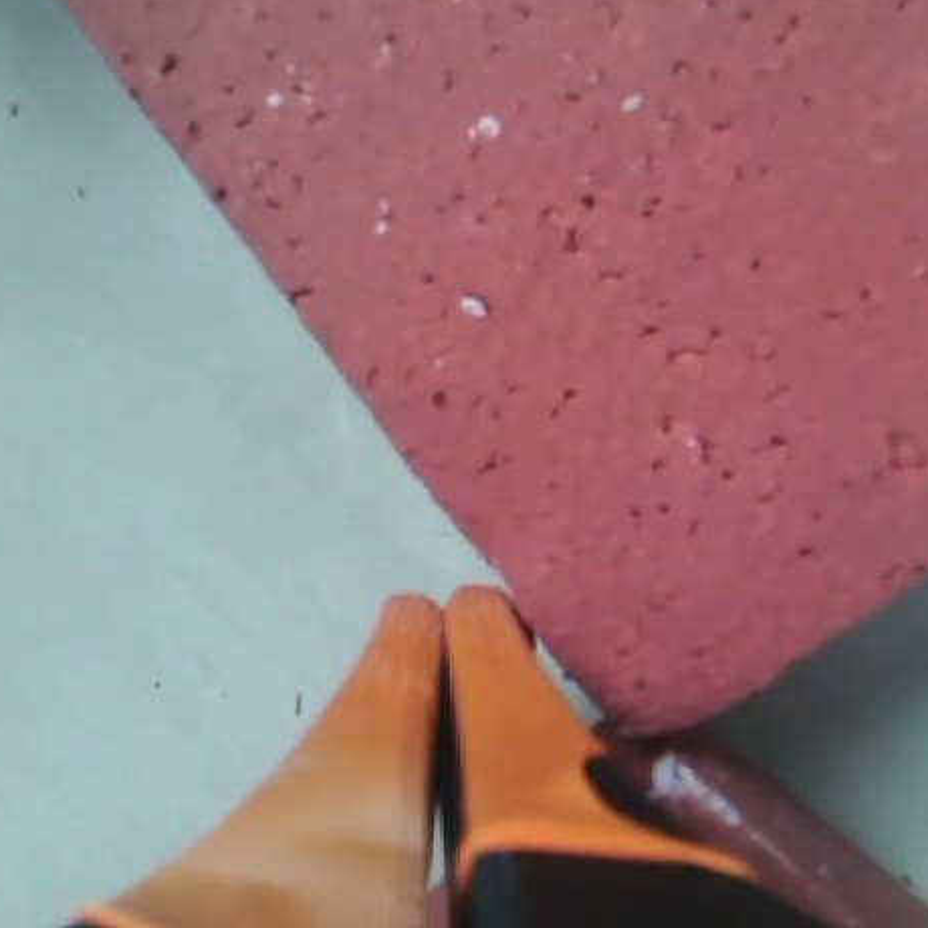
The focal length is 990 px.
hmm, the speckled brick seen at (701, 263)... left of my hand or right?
right
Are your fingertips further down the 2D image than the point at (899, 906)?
no
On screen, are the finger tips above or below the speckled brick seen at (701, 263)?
below
